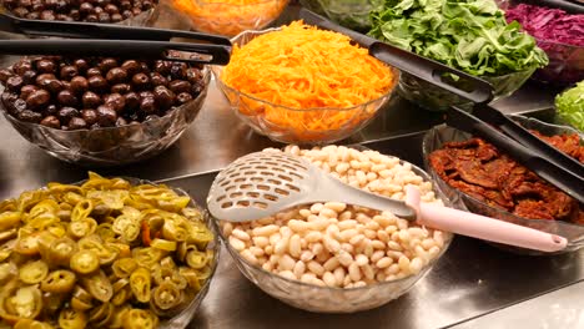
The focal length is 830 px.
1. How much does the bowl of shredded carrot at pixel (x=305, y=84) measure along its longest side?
20.2 cm
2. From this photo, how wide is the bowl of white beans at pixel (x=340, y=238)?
19.7 cm
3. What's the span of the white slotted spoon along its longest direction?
33.9 cm
